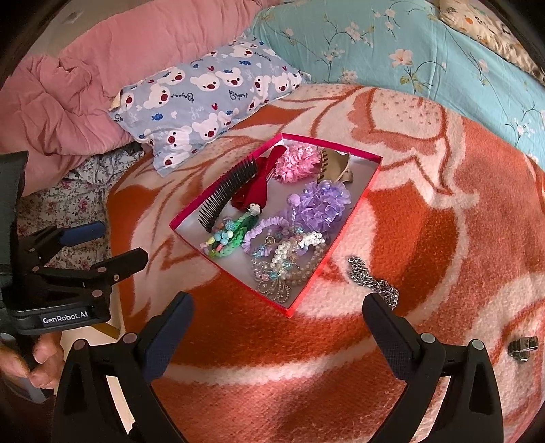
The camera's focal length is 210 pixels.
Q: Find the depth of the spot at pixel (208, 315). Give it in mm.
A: 212
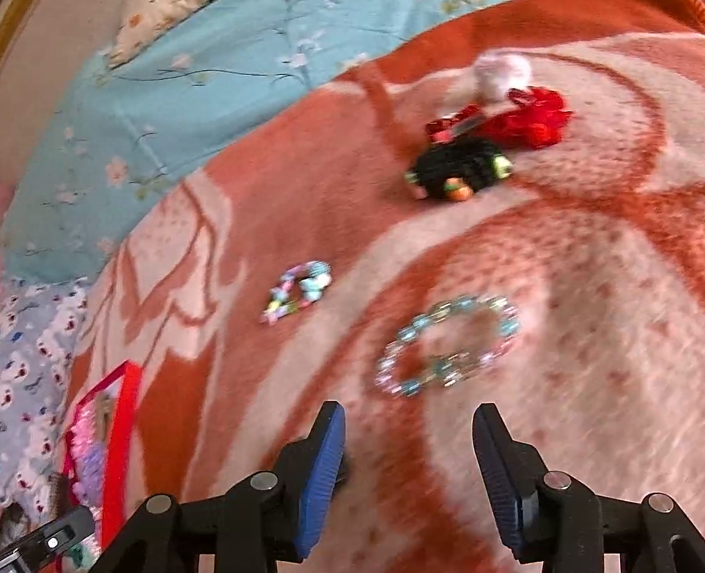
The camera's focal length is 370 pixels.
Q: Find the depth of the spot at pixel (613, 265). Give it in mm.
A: 137
